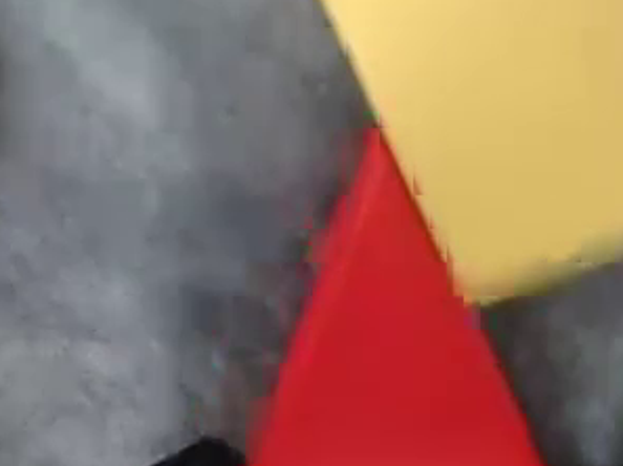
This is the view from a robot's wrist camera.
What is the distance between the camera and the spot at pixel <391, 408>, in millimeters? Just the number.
105
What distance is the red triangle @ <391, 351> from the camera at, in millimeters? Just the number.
103
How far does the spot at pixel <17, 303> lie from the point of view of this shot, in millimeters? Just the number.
110
